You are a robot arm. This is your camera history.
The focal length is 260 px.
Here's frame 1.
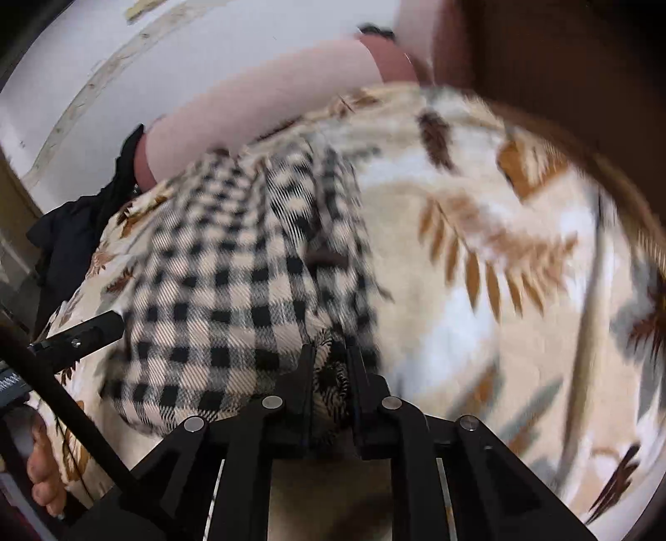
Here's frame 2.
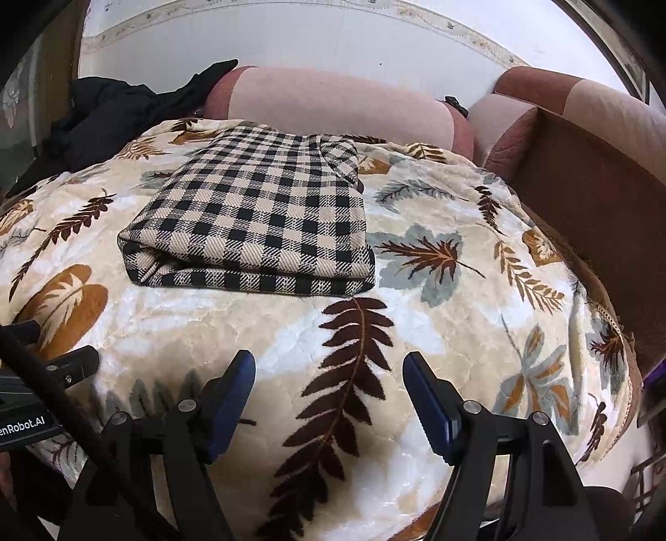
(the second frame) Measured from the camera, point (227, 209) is 7.6 inches away.
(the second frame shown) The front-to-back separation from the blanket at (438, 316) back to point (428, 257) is 2.6 inches.
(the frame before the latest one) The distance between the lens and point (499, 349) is 5.3 inches.
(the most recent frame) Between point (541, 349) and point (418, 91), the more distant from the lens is point (418, 91).
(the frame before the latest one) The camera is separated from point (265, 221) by 7.1 inches.
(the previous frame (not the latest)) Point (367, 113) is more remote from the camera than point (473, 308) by 10.7 inches.
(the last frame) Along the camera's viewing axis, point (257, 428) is 5.0 inches out.
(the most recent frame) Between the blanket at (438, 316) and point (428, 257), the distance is 3.6 inches.
